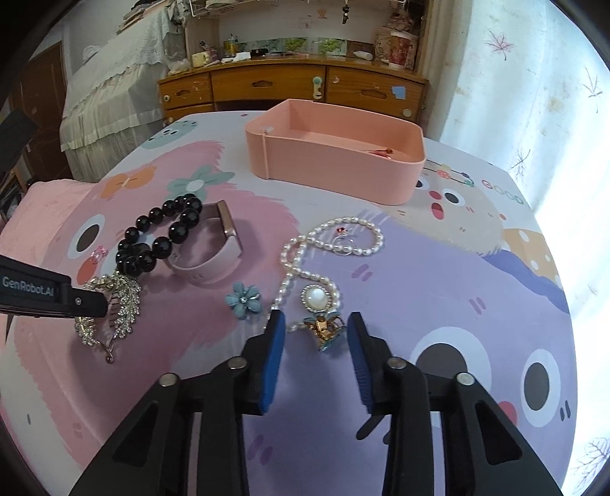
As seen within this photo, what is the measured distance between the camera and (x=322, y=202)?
202mm

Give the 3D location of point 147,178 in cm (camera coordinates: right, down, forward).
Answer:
(-21.9, -11.0, 23.4)

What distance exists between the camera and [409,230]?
7.33 inches

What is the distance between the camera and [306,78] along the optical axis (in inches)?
25.51

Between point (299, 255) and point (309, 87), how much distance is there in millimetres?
810

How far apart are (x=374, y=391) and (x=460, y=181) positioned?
0.287 metres

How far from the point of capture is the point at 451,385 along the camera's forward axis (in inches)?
2.51

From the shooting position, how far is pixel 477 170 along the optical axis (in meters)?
0.276

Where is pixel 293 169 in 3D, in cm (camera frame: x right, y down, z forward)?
(-2.0, -8.6, 20.4)

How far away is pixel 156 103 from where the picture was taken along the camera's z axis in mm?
820

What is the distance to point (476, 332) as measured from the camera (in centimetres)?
13.2

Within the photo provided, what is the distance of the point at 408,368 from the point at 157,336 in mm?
148

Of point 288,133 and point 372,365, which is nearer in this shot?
point 372,365

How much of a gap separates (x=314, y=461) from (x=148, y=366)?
115 mm

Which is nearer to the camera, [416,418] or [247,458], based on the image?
[416,418]

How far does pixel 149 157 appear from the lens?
0.885 feet

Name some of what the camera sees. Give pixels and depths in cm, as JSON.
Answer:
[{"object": "pink box", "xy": [336, 168], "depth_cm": 19.0}, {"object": "small gold-and-blue clip", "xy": [326, 330], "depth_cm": 12.3}]

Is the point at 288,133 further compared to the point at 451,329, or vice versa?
the point at 288,133
